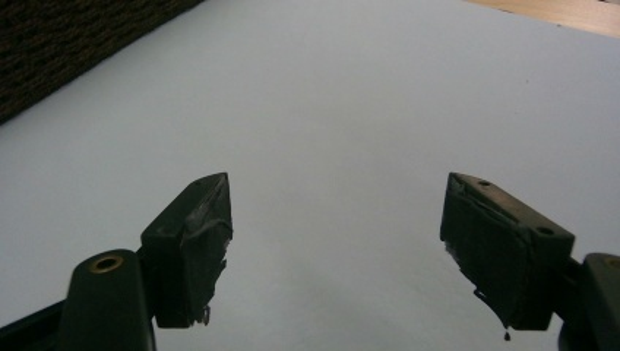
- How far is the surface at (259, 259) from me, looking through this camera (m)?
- I'd say 0.191 m.
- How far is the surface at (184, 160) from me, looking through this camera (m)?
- I'd say 0.237 m.
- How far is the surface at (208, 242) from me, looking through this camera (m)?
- I'd say 0.080 m.
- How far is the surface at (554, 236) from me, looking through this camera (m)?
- I'd say 0.064 m.
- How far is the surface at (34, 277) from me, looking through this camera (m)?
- I'd say 0.196 m.
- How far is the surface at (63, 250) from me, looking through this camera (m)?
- I'd say 0.204 m.
